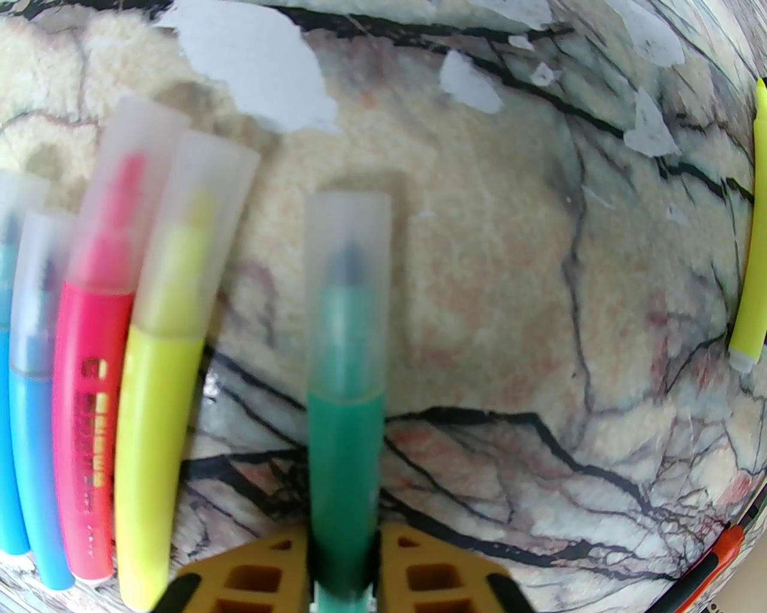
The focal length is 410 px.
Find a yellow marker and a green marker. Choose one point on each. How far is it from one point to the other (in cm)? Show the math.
Yellow marker: at (211, 175), depth: about 6.5 cm
Green marker: at (347, 224), depth: about 6.4 cm
Offset in the image plane: about 2.6 cm
Depth offset = 6.5 - 6.4 = 0.1 cm
Total distance = sqrt(offset in the image plane^2 + depth offset^2) = sqrt(2.6^2 + 0.1^2) = 2.6 cm
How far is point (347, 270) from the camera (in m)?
0.065
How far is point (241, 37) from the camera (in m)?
0.065
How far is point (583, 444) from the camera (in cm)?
9.1
